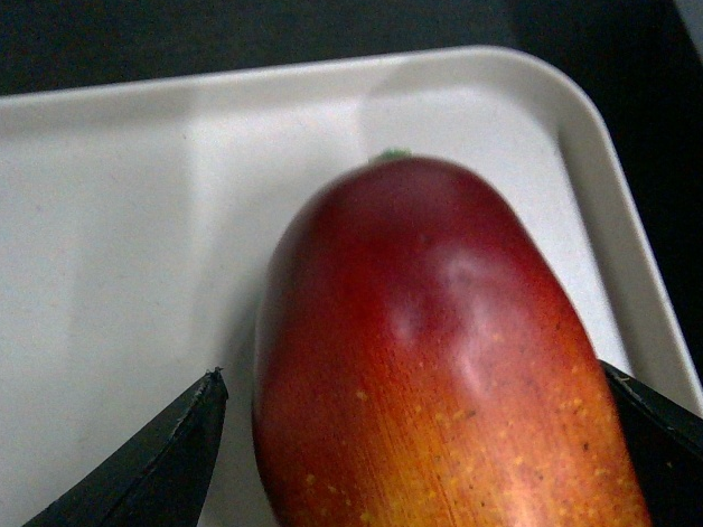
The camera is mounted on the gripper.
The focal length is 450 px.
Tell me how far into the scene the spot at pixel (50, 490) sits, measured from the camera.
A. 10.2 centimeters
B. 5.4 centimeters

A

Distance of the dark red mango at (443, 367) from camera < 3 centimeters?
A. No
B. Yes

A

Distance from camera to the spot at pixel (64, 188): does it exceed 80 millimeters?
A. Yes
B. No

A

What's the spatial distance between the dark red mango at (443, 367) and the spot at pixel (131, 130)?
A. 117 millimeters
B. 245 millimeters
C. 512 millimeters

A

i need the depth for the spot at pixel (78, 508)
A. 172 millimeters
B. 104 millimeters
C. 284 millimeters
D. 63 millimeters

D

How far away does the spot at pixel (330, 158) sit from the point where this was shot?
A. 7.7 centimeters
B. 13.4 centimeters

B

